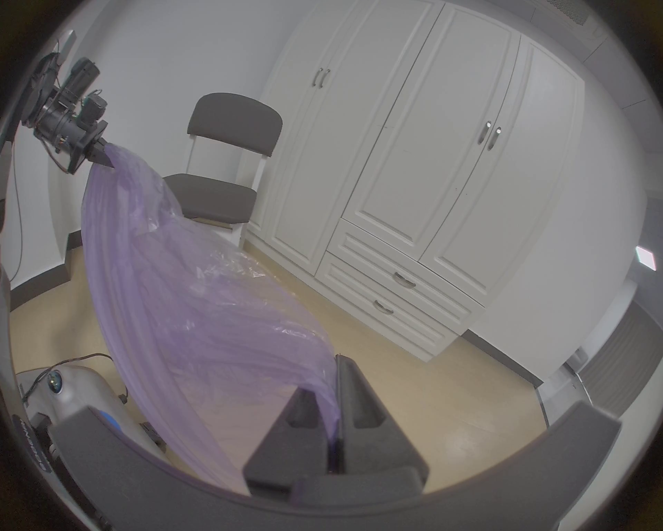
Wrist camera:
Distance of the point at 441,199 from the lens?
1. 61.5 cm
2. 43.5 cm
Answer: 1.
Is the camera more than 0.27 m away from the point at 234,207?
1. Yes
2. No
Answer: 1.
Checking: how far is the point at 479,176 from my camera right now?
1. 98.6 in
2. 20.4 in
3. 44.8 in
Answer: 2.
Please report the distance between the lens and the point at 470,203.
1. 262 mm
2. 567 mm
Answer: 2.
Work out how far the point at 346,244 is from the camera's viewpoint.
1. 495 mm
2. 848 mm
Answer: 2.
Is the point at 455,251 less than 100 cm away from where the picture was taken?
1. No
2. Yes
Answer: 2.
